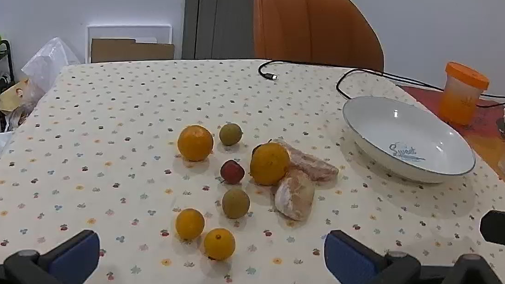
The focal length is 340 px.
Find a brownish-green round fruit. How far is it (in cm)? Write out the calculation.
Position in the image: (236, 202)
Opposite edges: (224, 214), (245, 193)
Size in the image = √((245 - 224)² + (214 - 193)²) = 30 px
Real size ≈ 2.6 cm
Depth = focal length × real size / size in the image = 340 × 2.6 / 30 = 29.5 cm
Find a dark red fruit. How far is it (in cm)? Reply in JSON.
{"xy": [231, 171], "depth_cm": 34.0}
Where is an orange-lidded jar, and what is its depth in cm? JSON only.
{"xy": [466, 84], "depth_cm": 52.2}
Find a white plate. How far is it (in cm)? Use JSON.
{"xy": [402, 136], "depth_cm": 46.3}
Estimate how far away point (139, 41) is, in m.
1.735
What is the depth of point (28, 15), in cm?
156.1
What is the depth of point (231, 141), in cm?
40.4
